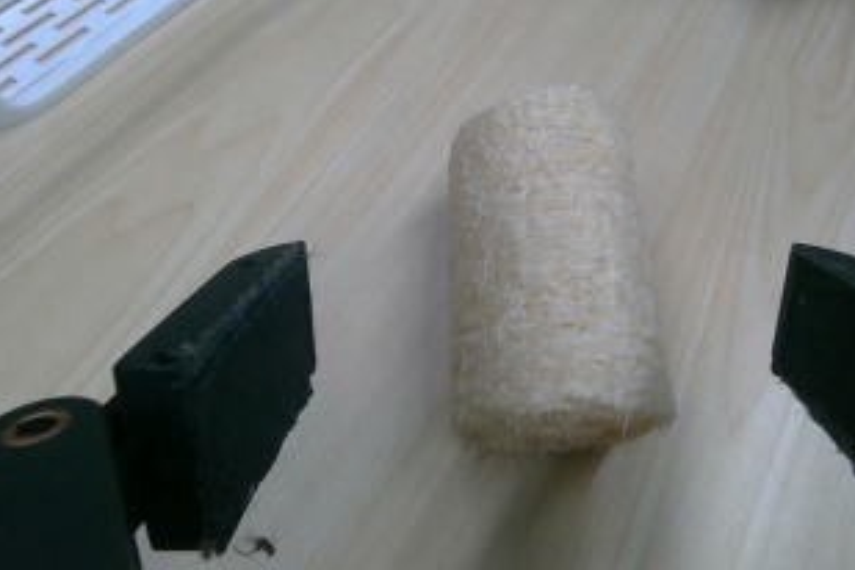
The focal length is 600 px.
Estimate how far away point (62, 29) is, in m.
0.23
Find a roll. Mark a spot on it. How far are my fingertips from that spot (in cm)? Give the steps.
Where the fingertips would meet: pixel (547, 272), depth ≈ 11.2 cm
Roll: pixel (554, 278), depth ≈ 12.0 cm
Forward = object depth - fingertip depth = 12.0 - 11.2 = 0.8 cm
Right of the fingertips ≈ 0.2 cm
Down from the fingertips ≈ 0.2 cm
Total distance = sqrt(forward^2 + right^2 + down^2) = sqrt(0.8^2 + 0.2^2 + 0.2^2) = 0.8 cm
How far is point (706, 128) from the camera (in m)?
0.21
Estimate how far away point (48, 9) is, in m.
0.23
